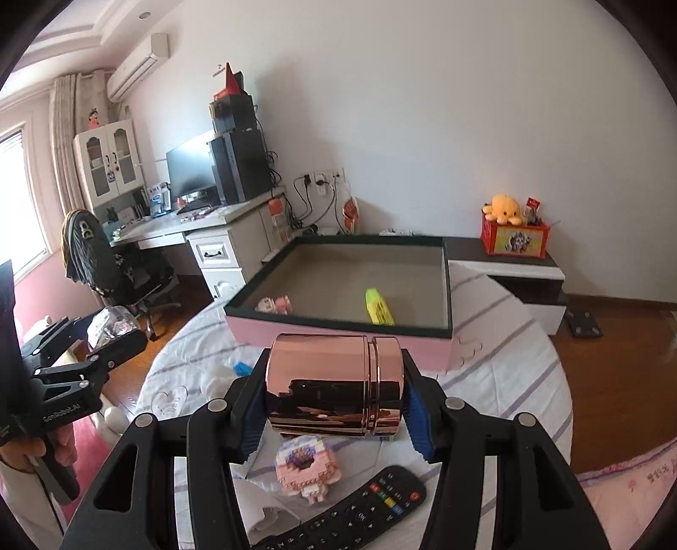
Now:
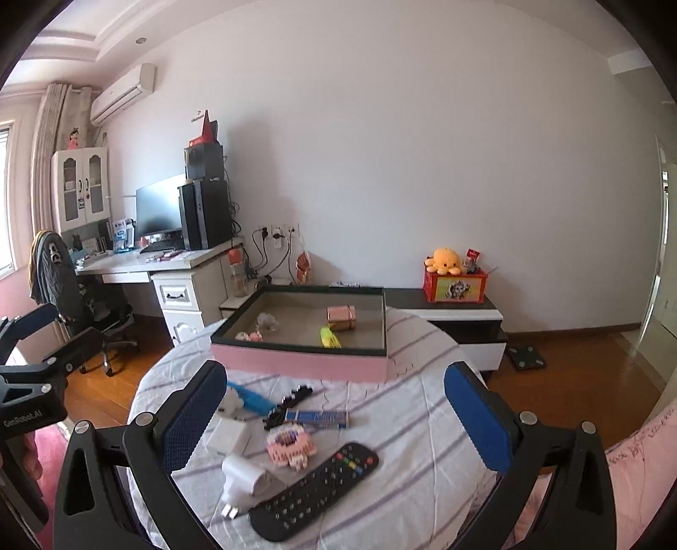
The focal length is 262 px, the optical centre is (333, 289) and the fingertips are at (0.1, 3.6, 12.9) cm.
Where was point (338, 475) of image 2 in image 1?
[368, 515]
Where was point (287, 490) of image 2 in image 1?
[297, 530]
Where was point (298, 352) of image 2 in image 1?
[335, 330]
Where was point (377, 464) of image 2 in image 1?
[423, 500]
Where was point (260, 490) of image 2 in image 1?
[265, 524]
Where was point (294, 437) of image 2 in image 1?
[311, 457]
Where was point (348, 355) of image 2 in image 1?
[400, 335]
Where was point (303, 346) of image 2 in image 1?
[342, 321]
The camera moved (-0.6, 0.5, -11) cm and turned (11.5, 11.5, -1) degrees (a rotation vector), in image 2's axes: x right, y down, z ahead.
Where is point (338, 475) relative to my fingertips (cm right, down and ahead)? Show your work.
Same point in image 1: (368, 515)
Lens distortion: too large to triangulate
Depth ≈ 21.2 cm
Right of the camera ≈ 0.5 cm
Down from the camera ≈ 18.5 cm
Offset = (right, down, depth) − fingertips = (0.5, 18.5, 21.2) − (0.1, 3.6, 12.9) = (0.4, 14.9, 8.3) cm
Between the fingers? no
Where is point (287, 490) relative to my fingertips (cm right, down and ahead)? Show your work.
Same point in image 1: (297, 530)
Lens distortion: too large to triangulate
Depth ≈ 19.4 cm
Right of the camera ≈ -4.5 cm
Down from the camera ≈ 19.5 cm
Offset = (right, down, depth) − fingertips = (-4.5, 19.5, 19.4) − (0.1, 3.6, 12.9) = (-4.6, 15.9, 6.5) cm
Between the fingers? no
